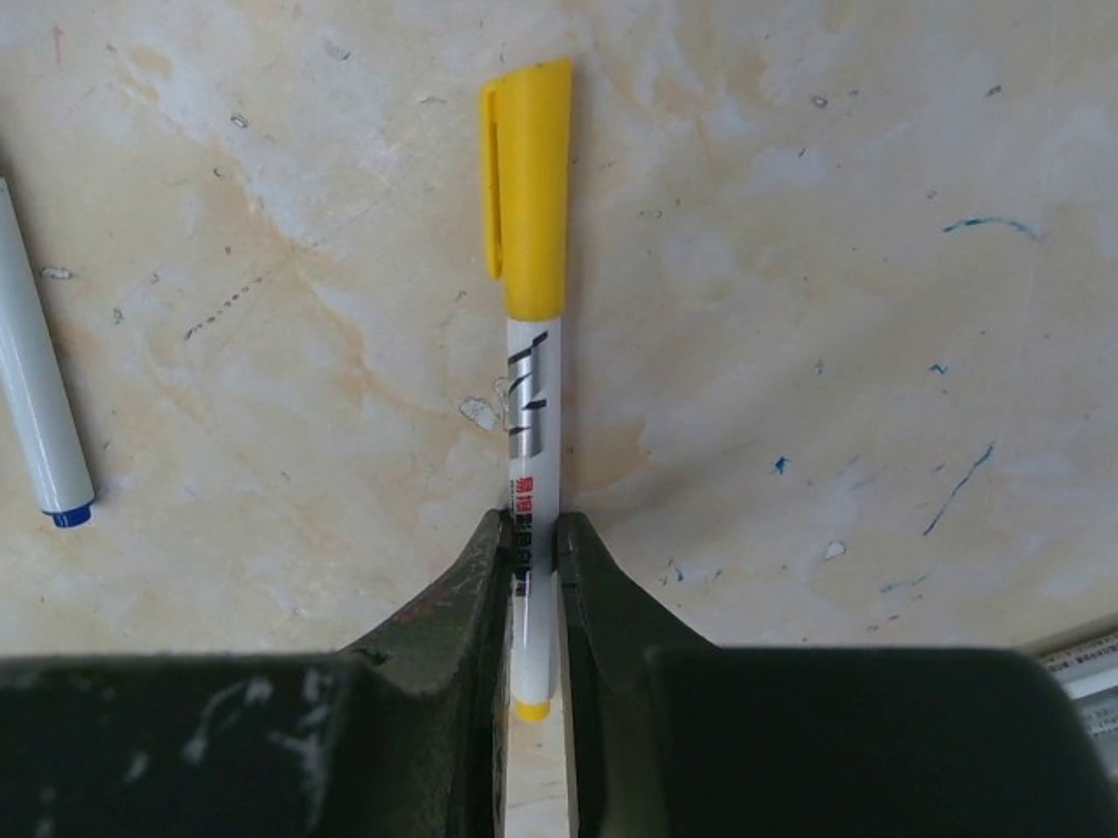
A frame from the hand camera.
Operator: What would a ruler say the yellow cap @ (526, 103) is, lengthwise?
Robot: 41 mm.
